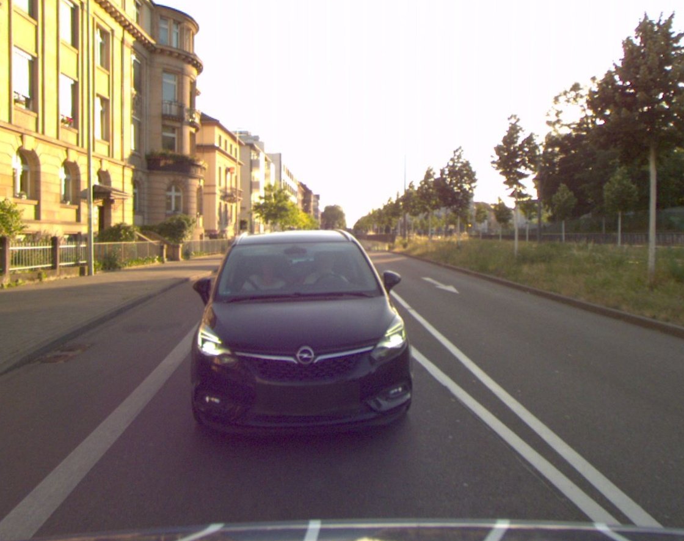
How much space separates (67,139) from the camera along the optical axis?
2443 centimetres

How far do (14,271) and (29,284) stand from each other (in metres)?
0.64

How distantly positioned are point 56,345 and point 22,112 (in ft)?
53.9

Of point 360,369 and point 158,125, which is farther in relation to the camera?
point 158,125

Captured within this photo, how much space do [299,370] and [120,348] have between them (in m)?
5.68

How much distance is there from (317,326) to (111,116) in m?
28.8

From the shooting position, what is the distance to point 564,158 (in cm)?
7698

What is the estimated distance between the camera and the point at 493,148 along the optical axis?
22.3 m

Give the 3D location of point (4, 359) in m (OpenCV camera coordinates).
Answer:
(-4.64, 1.21, 7.48)

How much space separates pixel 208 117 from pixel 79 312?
45.9 m

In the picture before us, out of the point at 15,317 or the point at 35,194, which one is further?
the point at 35,194

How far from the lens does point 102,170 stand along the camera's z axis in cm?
2801

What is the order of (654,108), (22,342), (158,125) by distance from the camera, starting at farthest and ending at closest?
(158,125) → (654,108) → (22,342)

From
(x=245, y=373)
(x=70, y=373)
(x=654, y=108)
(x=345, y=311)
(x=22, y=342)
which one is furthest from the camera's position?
(x=654, y=108)

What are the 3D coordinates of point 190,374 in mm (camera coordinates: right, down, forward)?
(-1108, 748, 4044)

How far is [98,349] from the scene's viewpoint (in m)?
8.47

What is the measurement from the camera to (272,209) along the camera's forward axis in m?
57.4

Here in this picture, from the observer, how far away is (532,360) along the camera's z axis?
724 cm

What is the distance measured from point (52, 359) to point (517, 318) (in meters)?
7.86

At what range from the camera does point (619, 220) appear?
73637 mm

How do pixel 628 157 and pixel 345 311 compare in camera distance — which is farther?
pixel 628 157

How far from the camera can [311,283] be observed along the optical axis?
6.63 m

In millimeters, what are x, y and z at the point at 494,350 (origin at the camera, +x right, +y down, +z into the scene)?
(2108, 1095, 7926)
